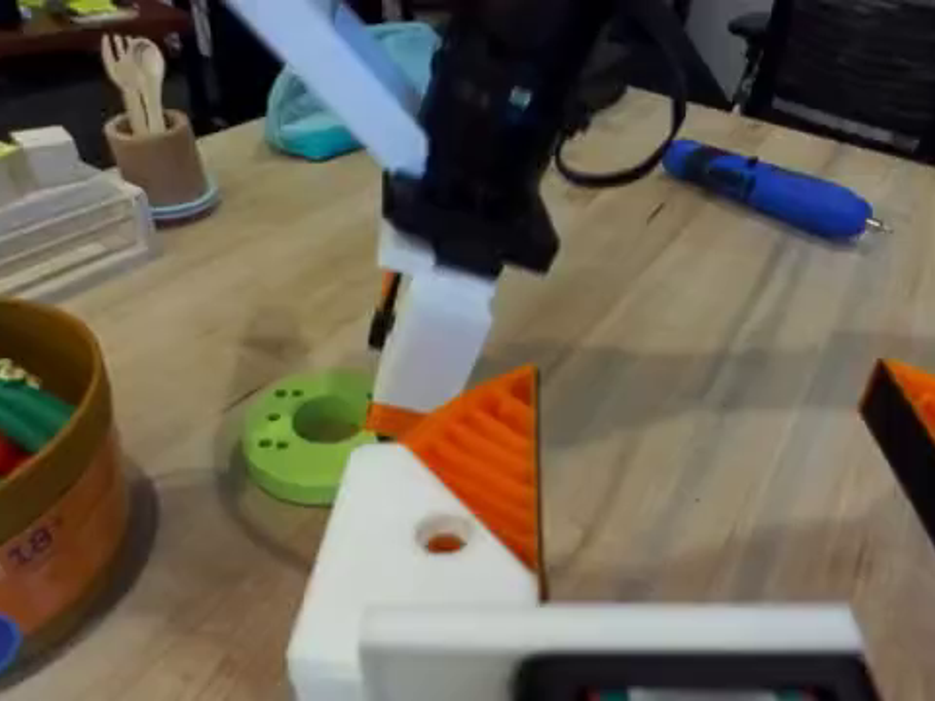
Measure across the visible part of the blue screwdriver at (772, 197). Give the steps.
Actual span ≈ 4.1 cm
Edges: (766, 213), (783, 170)
Apparent span = sqrt((783 - 766)^2 + (213 - 170)^2) = 46 px
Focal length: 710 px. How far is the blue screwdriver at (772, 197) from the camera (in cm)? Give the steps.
Depth = focal length * actual span / apparent span = 710 * 4.1 / 46 = 63.3 cm
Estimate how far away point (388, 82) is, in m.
0.254
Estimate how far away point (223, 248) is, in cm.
53.3
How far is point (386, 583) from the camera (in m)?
0.127
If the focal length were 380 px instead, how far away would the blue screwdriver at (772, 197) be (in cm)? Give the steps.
Depth = focal length * actual span / apparent span = 380 * 4.1 / 46 = 33.9 cm
